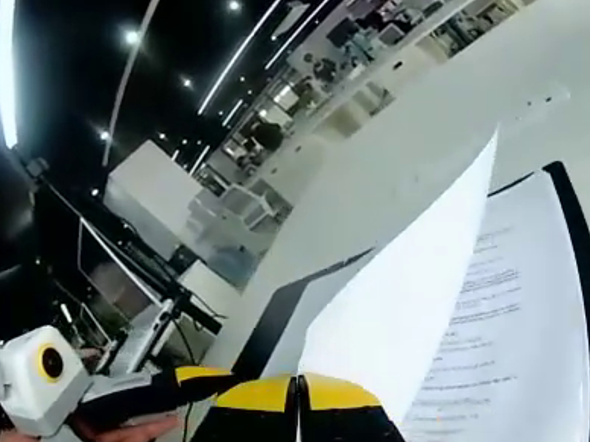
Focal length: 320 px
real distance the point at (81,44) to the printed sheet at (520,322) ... 362.3 cm
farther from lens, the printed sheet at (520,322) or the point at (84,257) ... the point at (84,257)
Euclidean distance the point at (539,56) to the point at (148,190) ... 473.2 cm
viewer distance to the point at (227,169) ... 493.9 cm
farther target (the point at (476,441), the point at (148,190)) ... the point at (148,190)
